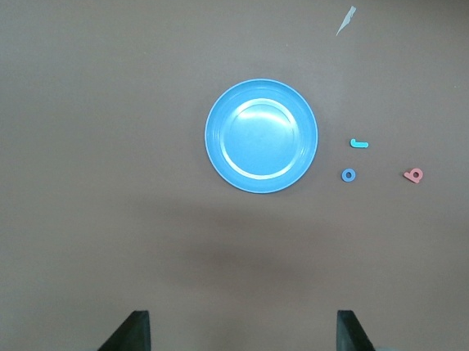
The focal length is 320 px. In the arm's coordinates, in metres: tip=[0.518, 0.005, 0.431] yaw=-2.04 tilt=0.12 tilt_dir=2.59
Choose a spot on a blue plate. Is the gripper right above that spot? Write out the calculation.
Blue plate: at (260, 126)
Where the gripper would land: (260, 184)
Error right in the picture ≈ 0.002 m
Error up in the picture ≈ 0.103 m
Picture right, in the arm's axes = (cos(yaw), sin(yaw)) = (cos(-2.04), sin(-2.04)) = (-0.452, -0.892)
Picture up, in the arm's axes = (-sin(yaw), cos(yaw)) = (0.892, -0.452)
Move = error right · picture right + error up · picture up = 0.002 · (-0.452, -0.892) + 0.103 · (0.892, -0.452) = (0.091, -0.048) m
New position = tip + move = (0.518, 0.005) + (0.091, -0.048) = (0.609, -0.043) m
Distance to move = √(0.091² + (-0.048)²) = 0.103 m
Lined up (within 0.02 m)? 0.103 ≥ 0.02, so no
